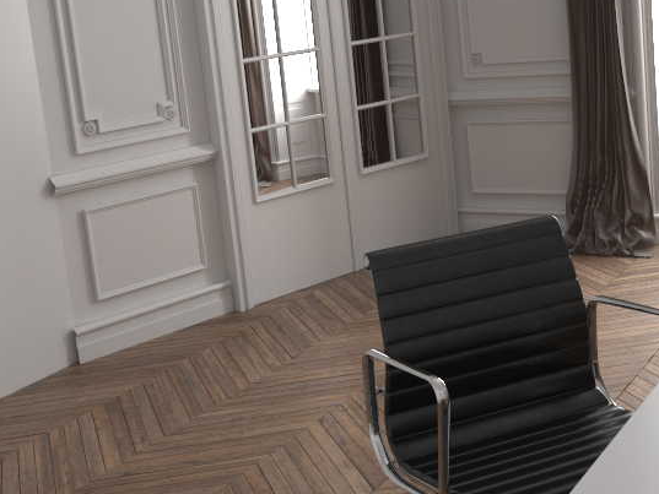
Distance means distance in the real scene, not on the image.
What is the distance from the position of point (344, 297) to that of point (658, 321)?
1.48 metres

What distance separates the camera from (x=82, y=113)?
4557 millimetres

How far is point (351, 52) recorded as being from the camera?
18.0 feet

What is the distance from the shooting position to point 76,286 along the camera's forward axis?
4.65 meters

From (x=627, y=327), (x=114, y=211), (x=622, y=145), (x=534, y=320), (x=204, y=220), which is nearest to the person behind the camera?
(x=534, y=320)

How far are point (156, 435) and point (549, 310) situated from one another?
6.11ft

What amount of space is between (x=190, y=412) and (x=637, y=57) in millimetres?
2920

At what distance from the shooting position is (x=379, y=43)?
5621mm

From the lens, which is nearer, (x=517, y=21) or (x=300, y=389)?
(x=300, y=389)

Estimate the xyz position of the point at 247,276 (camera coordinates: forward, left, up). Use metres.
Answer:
(5.17, 0.39, -0.14)

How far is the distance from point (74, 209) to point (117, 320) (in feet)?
1.75

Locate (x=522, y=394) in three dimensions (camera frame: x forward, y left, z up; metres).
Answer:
(2.43, -0.42, -0.32)

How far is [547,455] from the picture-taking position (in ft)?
7.17

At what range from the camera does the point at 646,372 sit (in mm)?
3966

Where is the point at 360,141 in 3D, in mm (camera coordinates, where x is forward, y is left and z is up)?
(5592, -158, 547)

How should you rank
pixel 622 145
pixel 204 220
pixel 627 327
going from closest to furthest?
1. pixel 627 327
2. pixel 204 220
3. pixel 622 145

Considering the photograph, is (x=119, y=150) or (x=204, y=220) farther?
(x=204, y=220)

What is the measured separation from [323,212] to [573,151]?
4.45 ft

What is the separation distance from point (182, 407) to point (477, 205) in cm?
264

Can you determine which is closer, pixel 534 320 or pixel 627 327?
pixel 534 320

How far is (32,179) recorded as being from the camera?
4.42 meters

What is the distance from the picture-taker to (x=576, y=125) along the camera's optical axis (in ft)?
18.3

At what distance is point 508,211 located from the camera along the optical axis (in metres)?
6.02
